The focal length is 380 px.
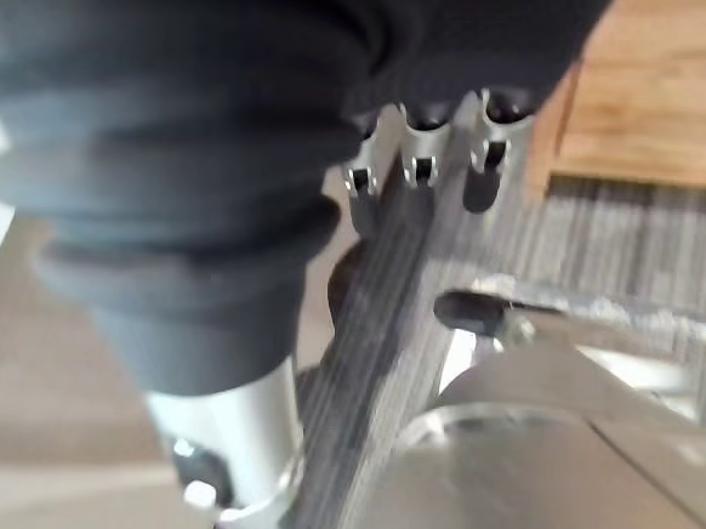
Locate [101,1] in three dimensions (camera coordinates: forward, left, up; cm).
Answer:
(5.0, 3.2, 3.3)

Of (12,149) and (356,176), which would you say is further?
(356,176)

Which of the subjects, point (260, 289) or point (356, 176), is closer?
point (260, 289)

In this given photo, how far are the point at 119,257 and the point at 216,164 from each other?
0.076 feet

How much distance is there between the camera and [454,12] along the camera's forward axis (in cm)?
7.6

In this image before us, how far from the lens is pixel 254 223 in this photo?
67 millimetres

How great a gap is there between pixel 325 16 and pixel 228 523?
14.5cm

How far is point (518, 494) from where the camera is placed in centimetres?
9.8

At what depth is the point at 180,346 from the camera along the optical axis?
0.254 ft

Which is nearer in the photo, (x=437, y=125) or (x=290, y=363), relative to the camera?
(x=290, y=363)

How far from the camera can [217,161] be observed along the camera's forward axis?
63 mm

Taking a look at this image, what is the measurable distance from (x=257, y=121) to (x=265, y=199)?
0.043 feet

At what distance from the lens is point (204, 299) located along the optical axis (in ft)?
0.23

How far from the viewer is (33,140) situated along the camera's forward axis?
6.3cm

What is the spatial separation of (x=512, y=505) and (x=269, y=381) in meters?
0.07

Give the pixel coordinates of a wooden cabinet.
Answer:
(656, 91)

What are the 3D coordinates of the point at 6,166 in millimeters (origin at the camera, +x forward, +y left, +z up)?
(65, 59, 16)

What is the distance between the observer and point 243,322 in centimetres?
7.8
